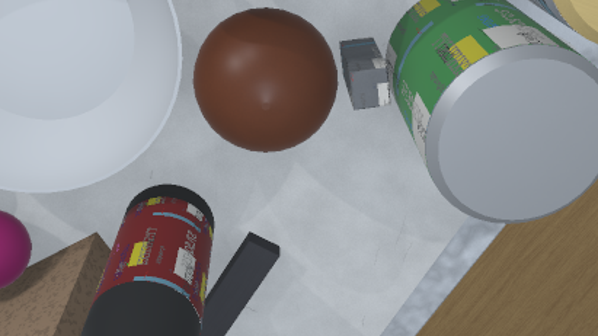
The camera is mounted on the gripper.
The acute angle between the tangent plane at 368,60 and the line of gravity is 0 deg.
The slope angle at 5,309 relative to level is 90 deg.
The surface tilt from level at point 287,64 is 35 deg.
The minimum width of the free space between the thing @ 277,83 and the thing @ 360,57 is 0.2 in.
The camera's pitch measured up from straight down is 26 deg.
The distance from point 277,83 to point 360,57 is 2.0 in.
